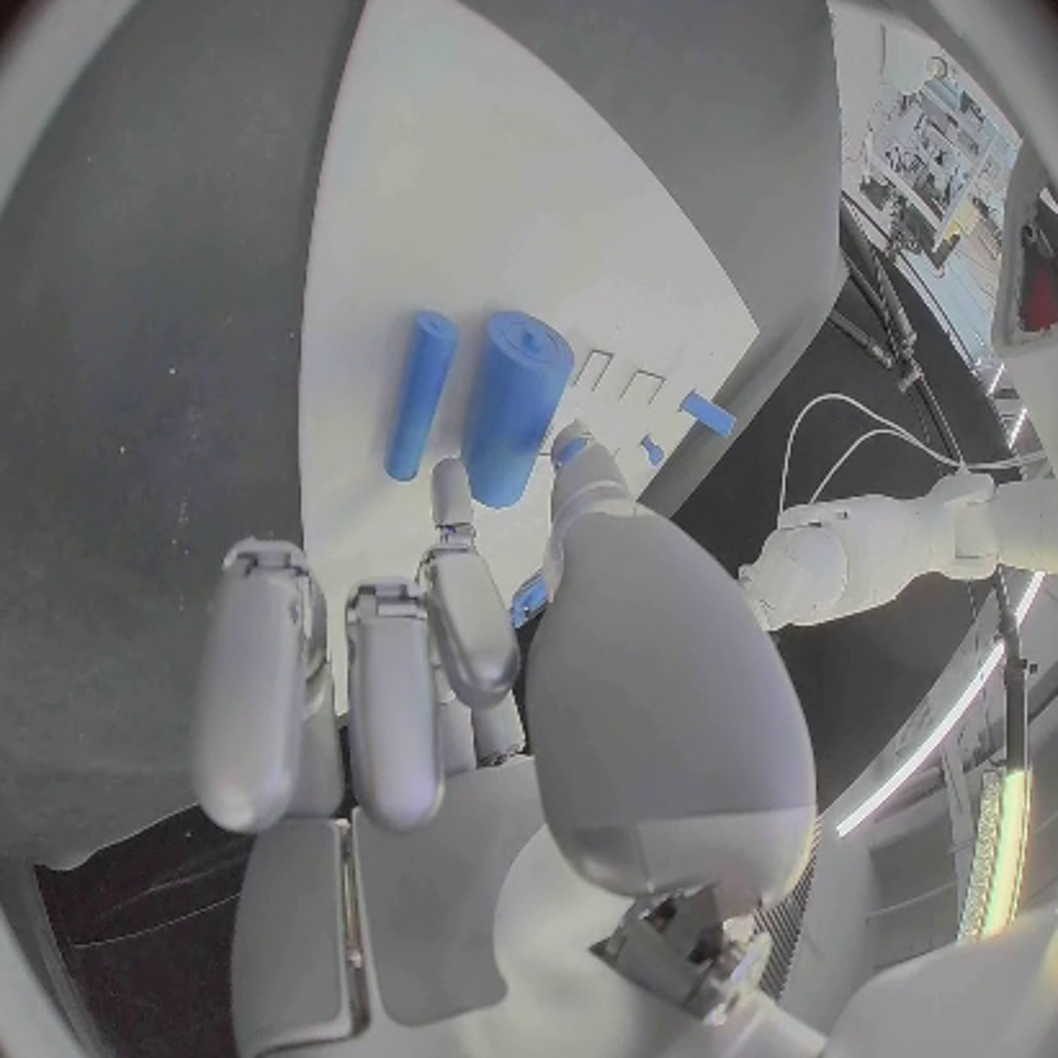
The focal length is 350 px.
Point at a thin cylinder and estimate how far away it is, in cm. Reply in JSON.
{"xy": [420, 397], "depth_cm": 10.6}
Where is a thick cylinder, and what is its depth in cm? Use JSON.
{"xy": [521, 405], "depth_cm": 11.2}
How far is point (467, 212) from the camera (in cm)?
8.0
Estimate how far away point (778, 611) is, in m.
0.325
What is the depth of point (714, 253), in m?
0.161
